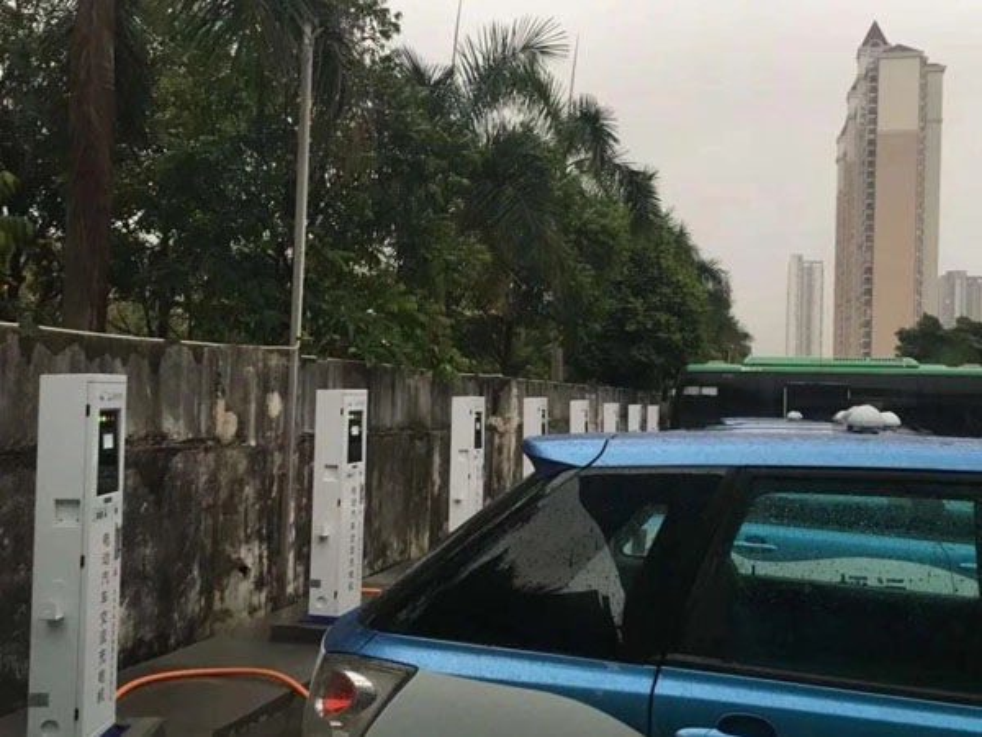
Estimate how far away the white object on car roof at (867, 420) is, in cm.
305.3
